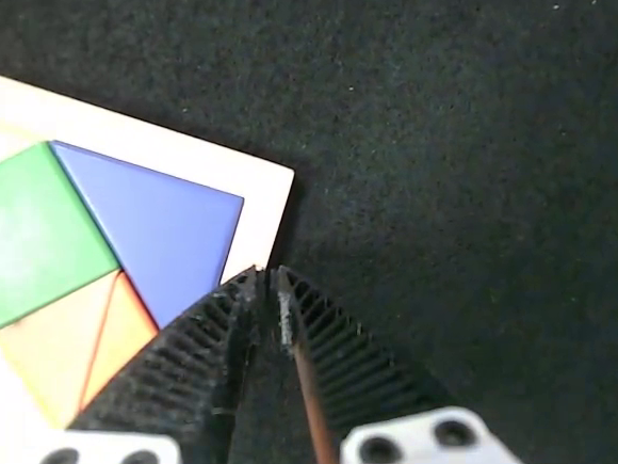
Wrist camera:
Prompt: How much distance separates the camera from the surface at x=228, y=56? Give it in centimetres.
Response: 12.6 cm

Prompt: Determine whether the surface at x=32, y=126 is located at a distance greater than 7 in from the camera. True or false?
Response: false

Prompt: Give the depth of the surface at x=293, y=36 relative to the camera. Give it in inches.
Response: 5.0 in

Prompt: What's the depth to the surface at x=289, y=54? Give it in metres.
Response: 0.127 m

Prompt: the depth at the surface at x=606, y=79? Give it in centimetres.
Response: 13.2 cm

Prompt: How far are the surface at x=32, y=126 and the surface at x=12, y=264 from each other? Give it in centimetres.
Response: 3.5 cm

